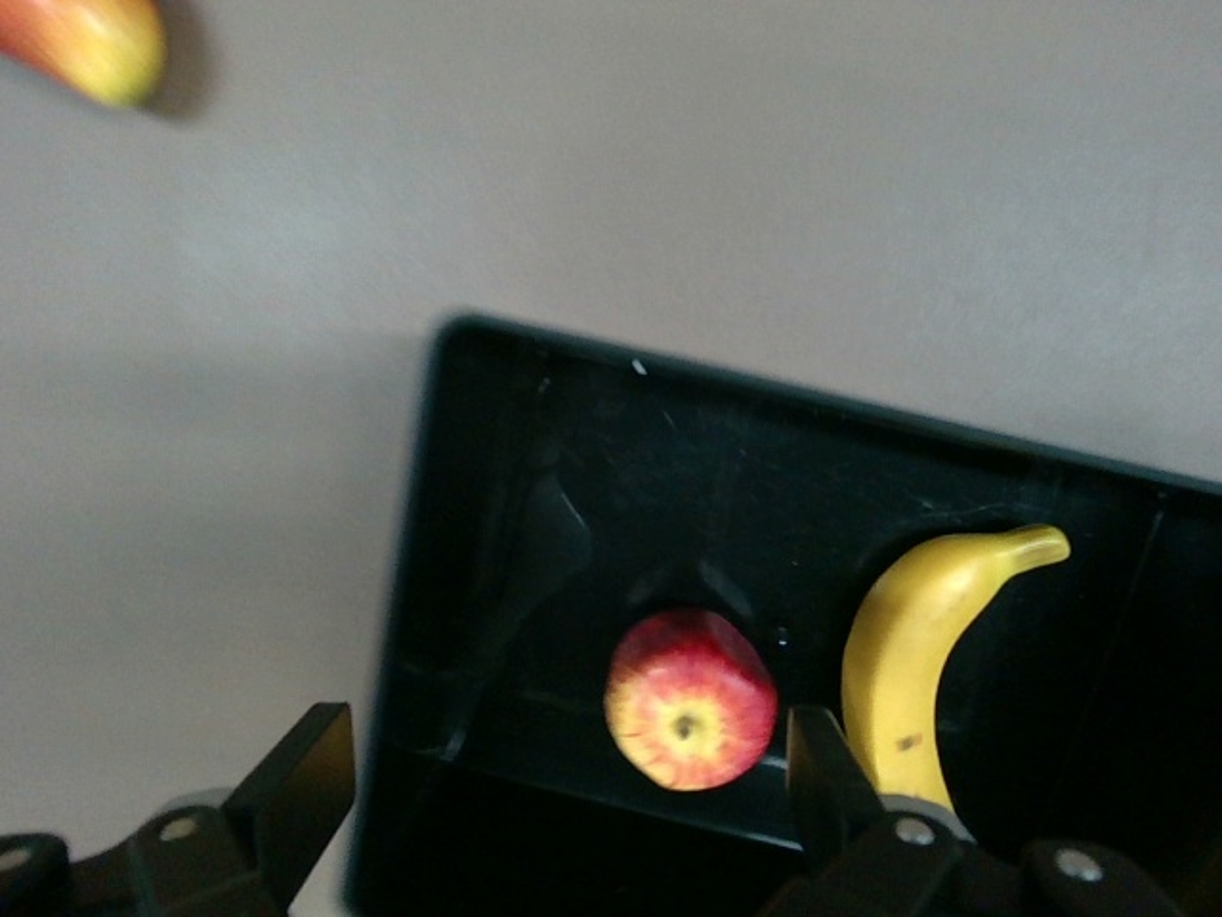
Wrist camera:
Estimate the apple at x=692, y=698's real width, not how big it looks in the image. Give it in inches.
2.9 in.
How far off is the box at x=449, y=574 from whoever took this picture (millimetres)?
313 mm.
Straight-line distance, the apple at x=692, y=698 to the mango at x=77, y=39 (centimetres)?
35.6 cm.
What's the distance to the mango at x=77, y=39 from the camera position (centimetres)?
29.0 cm.
